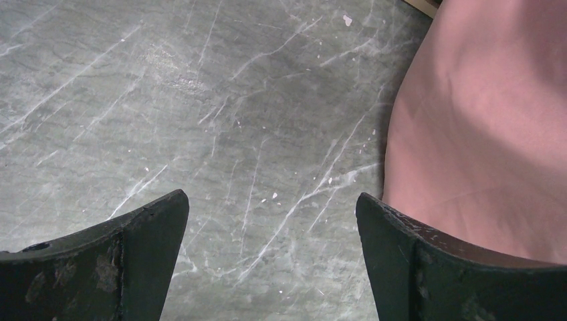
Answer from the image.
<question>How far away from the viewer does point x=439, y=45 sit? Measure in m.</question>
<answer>Around 0.27 meters</answer>
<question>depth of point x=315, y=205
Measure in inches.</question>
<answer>Around 13 inches</answer>
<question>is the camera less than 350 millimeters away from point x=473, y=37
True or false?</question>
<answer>True</answer>
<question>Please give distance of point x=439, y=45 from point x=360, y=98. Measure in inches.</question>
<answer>Around 4 inches</answer>
